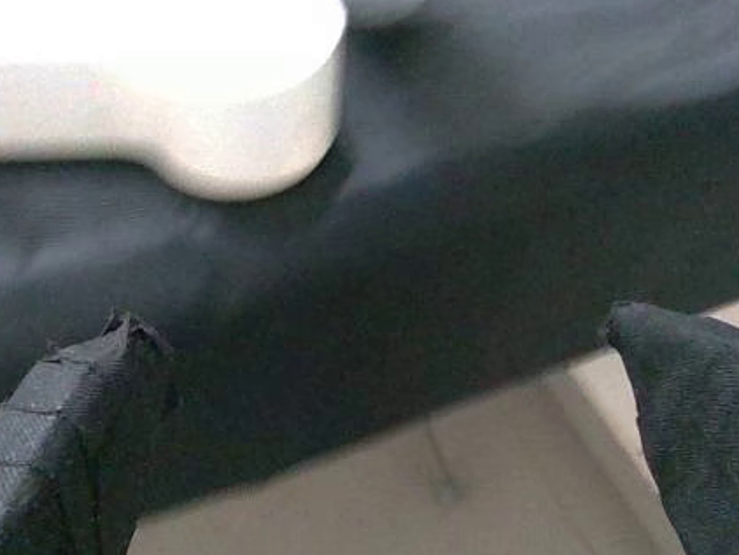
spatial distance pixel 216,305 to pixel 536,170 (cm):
10
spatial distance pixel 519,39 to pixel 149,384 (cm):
20
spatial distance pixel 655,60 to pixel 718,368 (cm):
19
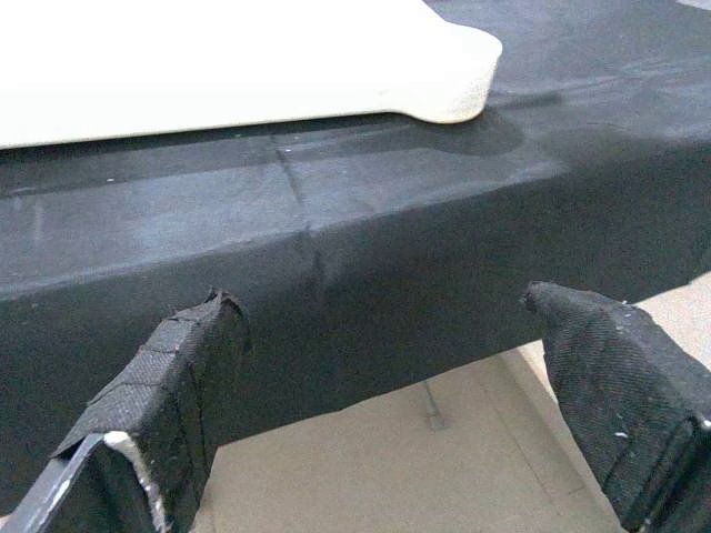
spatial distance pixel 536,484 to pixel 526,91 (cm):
71
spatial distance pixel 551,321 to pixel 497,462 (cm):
80
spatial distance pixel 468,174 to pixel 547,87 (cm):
13
